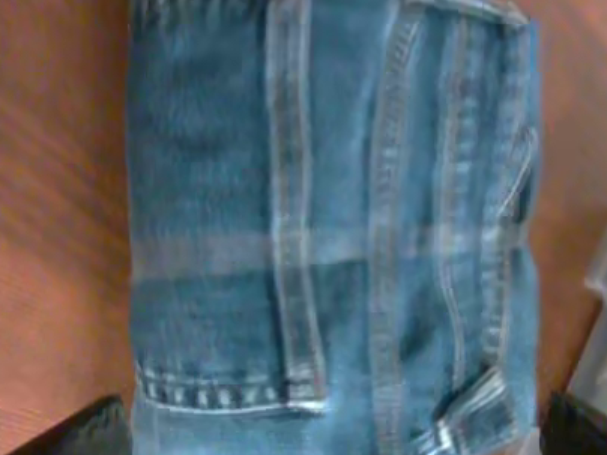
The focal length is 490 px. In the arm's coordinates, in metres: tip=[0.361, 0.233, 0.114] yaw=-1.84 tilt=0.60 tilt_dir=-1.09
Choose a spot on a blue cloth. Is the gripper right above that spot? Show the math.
Blue cloth: at (332, 90)
Going straight down, the gripper lands at: (238, 337)
Gap right in the picture: about 0.035 m
Gap up in the picture: about 0.084 m
Picture right, in the arm's axes = (cos(yaw), sin(yaw)) = (cos(-1.84), sin(-1.84)) = (-0.266, -0.964)
Picture up, in the arm's axes = (-sin(yaw), cos(yaw)) = (0.964, -0.266)
Move = gap right * picture right + gap up * picture up = 0.035 * (-0.266, -0.964) + 0.084 * (0.964, -0.266) = (0.072, -0.056) m
Goal = tip + move = (0.361, 0.233) + (0.072, -0.056) = (0.433, 0.177) m
Length of the move = sqrt(0.072^2 + (-0.056)^2) = 0.091 m
Lined up (within 0.02 m)? 0.091 >= 0.02, so no
